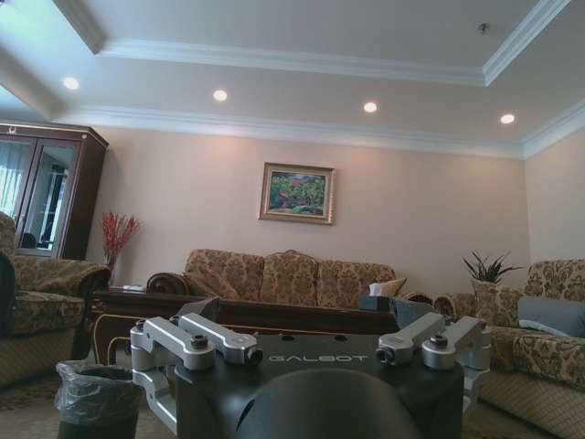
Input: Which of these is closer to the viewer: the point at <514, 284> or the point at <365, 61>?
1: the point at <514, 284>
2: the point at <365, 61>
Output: 2
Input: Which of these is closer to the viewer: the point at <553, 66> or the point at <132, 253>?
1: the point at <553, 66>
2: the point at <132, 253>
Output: 1
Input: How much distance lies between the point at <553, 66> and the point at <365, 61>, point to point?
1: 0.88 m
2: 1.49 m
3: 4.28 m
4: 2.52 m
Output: 2
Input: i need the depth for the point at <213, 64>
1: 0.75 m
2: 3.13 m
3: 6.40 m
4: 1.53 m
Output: 2
